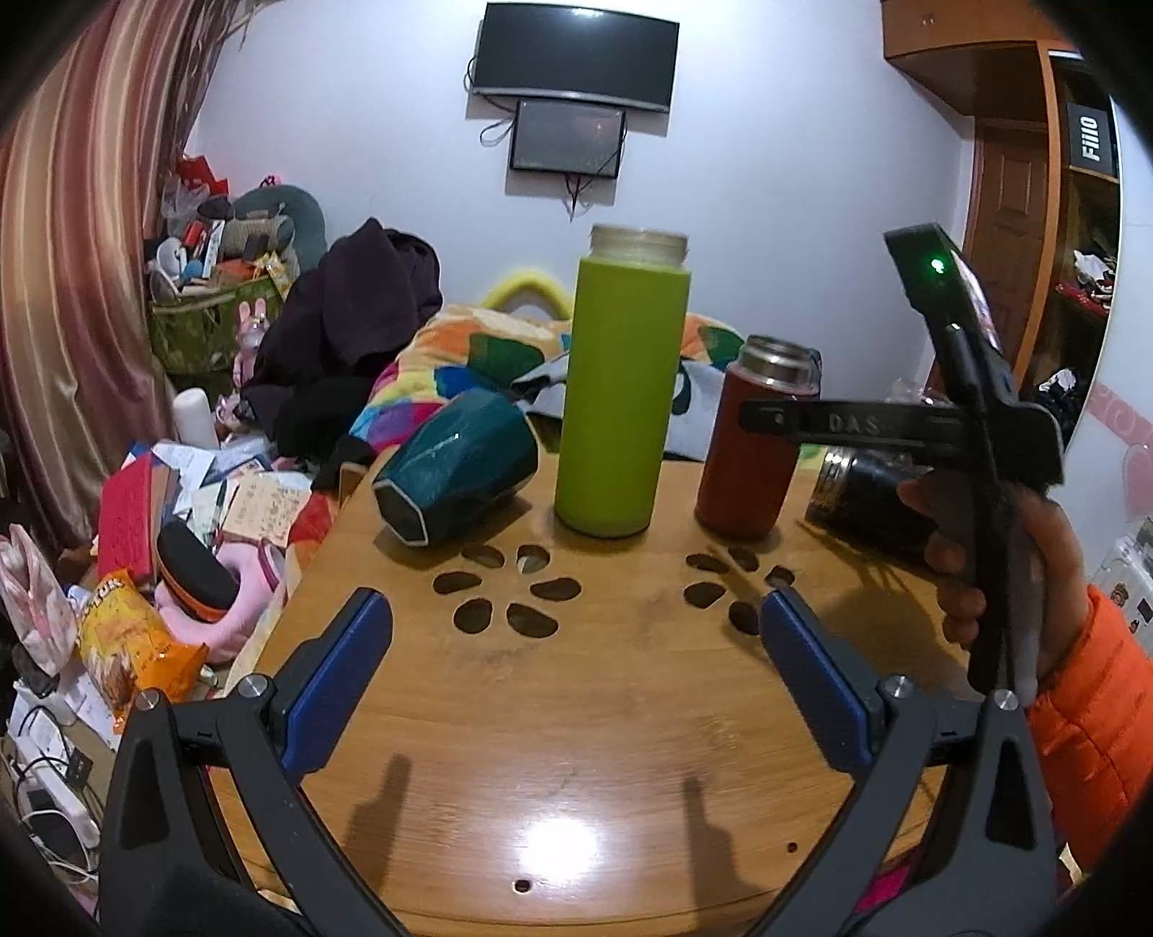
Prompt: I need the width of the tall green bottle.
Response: 2.3 inches

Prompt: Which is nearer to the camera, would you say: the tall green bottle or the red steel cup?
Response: The tall green bottle

